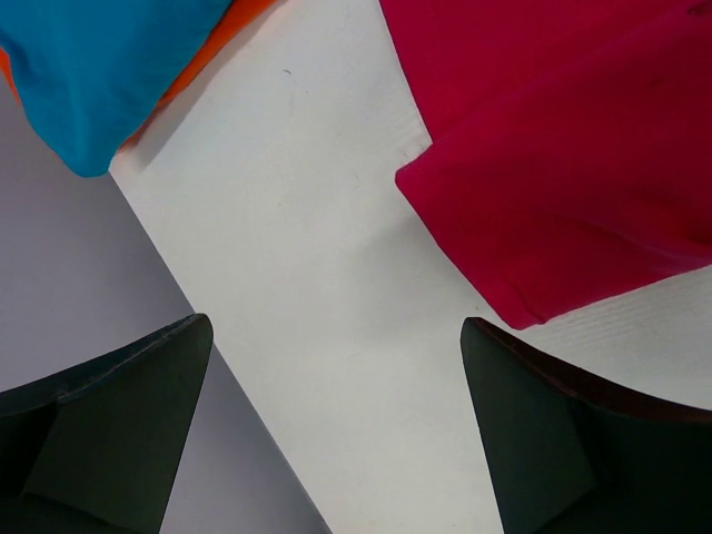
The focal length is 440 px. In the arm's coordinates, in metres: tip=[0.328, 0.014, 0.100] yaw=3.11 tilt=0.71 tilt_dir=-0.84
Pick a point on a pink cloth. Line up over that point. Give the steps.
Pink cloth: at (560, 184)
Going straight down, the gripper lands at: (430, 251)
Gap right in the picture ≈ 0.057 m
Gap up in the picture ≈ 0.043 m
Picture right, in the arm's axes = (cos(yaw), sin(yaw)) = (cos(3.11), sin(3.11)) = (-1.000, 0.032)
Picture up, in the arm's axes = (-sin(yaw), cos(yaw)) = (-0.032, -1.000)
Move = gap right × picture right + gap up × picture up = 0.057 × (-1.000, 0.032) + 0.043 × (-0.032, -1.000) = (-0.058, -0.041) m
Target = tip + move = (0.328, 0.014) + (-0.058, -0.041) = (0.270, -0.027) m
Length of the move = √((-0.058)² + (-0.041)²) = 0.071 m
Lined up before the move (within 0.02 m)? 0.071 ≥ 0.02, so no
